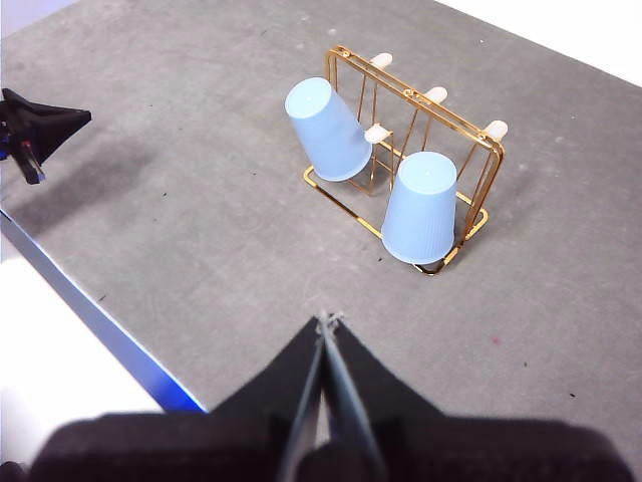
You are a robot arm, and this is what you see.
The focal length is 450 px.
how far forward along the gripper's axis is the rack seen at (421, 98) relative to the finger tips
0.330m
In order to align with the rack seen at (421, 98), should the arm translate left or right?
right
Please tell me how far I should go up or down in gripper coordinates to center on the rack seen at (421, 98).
up: 0.042m
